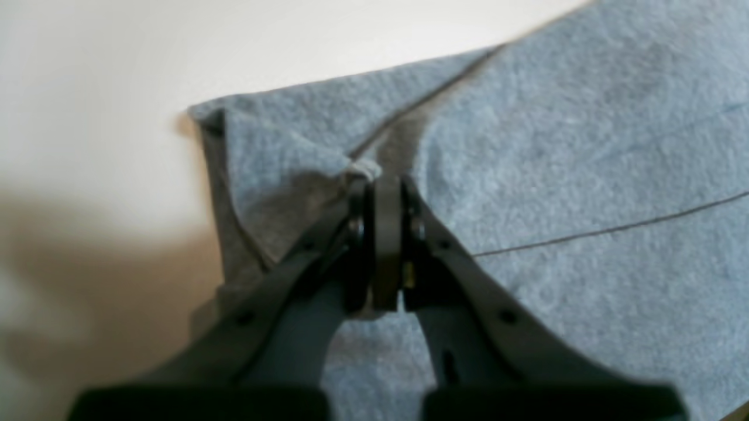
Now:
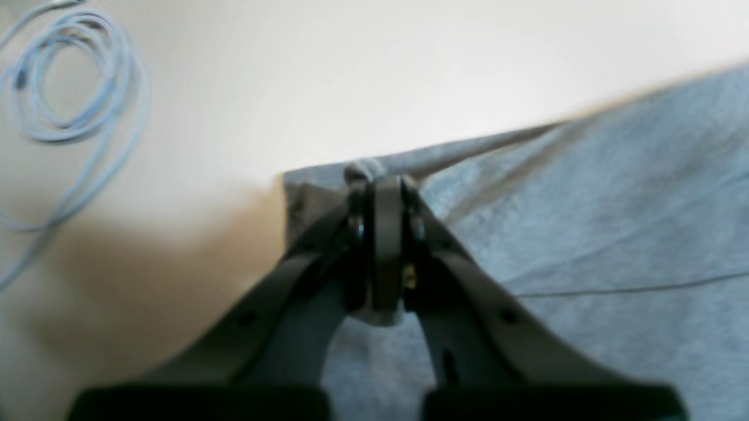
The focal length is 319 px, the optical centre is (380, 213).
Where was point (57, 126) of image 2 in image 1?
out of view
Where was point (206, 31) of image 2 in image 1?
out of view
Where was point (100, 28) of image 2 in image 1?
out of view
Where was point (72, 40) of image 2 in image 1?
out of view
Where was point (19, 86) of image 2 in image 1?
out of view
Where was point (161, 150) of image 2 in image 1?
out of view
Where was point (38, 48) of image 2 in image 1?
out of view
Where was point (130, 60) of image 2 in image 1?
out of view
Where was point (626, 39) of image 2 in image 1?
out of view
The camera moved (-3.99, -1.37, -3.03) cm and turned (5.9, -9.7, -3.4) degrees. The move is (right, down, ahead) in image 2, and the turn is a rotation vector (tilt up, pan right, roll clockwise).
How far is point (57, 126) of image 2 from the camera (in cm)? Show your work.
Same point in image 1: out of view, so can't triangulate
Depth by eye ≈ 22.0 cm
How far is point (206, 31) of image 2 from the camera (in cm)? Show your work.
Same point in image 1: out of view, so can't triangulate
Depth by eye ≈ 21.9 cm
